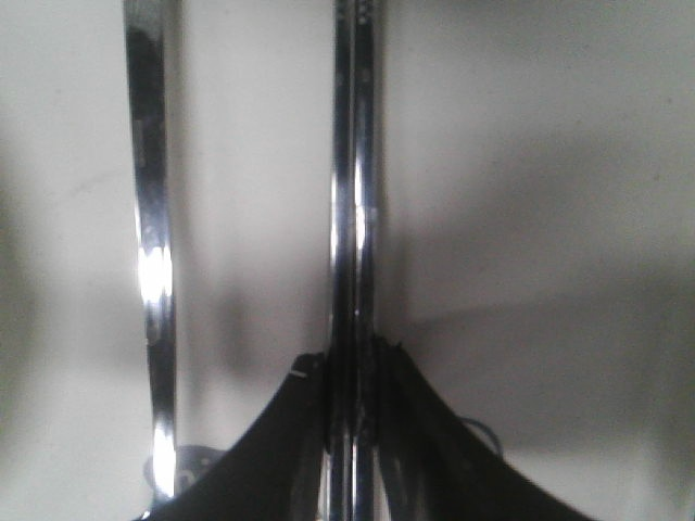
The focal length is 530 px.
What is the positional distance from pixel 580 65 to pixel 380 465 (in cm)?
9.5

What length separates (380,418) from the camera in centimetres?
12.2

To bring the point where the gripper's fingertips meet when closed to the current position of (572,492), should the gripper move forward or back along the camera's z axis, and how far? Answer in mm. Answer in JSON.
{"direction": "forward", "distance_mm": 18}

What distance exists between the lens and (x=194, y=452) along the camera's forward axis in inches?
5.27

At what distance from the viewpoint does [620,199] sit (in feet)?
0.38

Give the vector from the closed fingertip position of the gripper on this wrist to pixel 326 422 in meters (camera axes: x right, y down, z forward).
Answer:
(-0.007, 0.009, 0.009)

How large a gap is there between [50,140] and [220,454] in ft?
0.27

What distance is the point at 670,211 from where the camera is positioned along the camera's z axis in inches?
4.54

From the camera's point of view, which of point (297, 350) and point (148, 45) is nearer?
point (148, 45)

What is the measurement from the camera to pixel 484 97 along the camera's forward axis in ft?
0.36

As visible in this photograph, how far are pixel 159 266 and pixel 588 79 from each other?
99 mm

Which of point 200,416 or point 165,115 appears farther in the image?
point 200,416

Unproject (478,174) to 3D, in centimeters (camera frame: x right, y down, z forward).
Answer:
(2.9, -1.6, 11.5)

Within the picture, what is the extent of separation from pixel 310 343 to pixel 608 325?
0.07 m

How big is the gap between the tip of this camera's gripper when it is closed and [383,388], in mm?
6

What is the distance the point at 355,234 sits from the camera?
118 millimetres

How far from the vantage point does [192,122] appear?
0.375 ft

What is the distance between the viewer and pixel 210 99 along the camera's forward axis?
113 millimetres

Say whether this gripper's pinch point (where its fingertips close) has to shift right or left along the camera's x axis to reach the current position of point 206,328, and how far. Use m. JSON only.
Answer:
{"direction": "left", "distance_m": 0.035}

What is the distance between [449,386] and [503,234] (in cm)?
3.9

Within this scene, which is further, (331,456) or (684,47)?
(331,456)

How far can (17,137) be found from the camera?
0.12m

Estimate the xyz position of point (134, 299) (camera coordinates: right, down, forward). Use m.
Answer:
(-0.049, 0.012, 0.125)

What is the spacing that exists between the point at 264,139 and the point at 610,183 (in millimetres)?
74

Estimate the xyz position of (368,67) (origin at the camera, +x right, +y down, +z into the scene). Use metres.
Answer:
(0.005, -0.036, 0.108)
